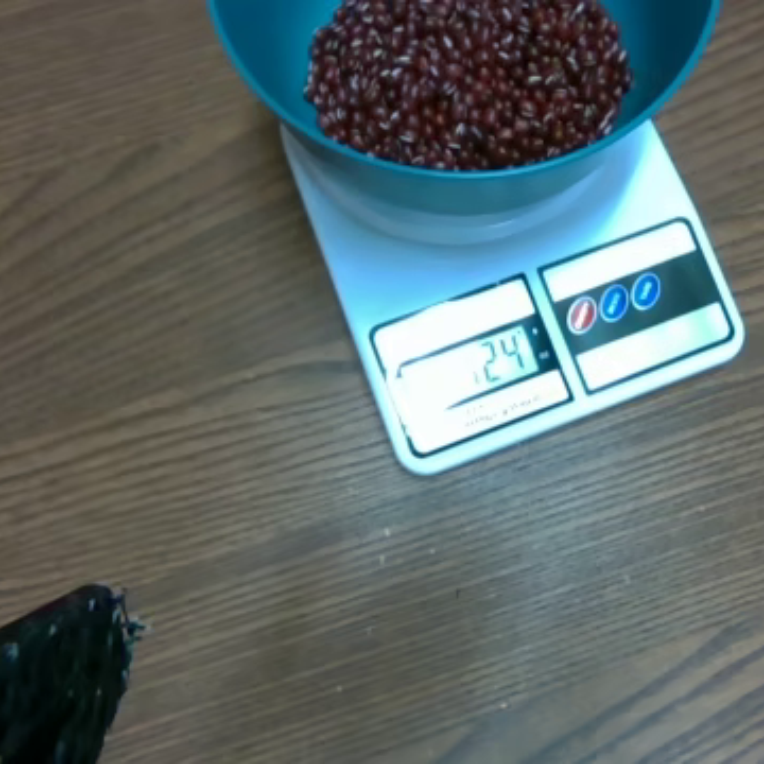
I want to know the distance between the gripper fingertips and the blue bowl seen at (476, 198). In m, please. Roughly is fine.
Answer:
Looks like 0.16 m.
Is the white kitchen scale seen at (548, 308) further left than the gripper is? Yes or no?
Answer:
no
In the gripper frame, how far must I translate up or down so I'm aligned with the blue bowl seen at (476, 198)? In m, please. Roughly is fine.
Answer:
Move 0.03 m up.
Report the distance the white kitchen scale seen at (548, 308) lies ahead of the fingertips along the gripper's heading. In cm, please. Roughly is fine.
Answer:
Approximately 19 cm.
